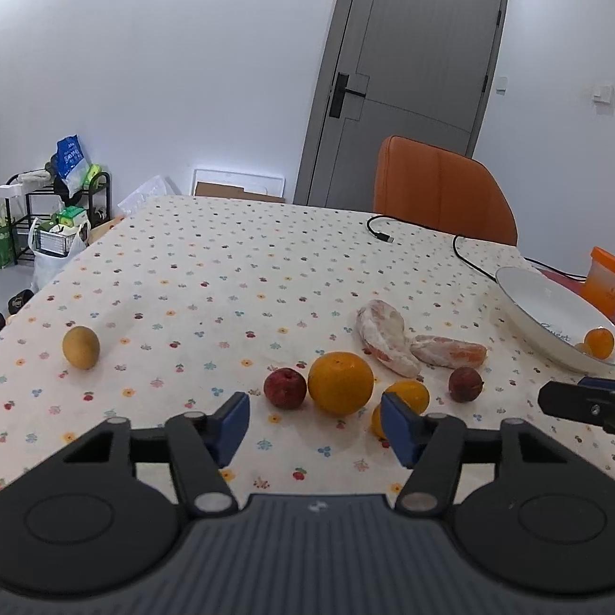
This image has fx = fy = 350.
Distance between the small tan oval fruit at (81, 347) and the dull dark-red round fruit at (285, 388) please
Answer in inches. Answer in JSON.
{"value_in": 5.2}
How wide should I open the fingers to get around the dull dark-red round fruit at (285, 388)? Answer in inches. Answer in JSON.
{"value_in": 1.0}
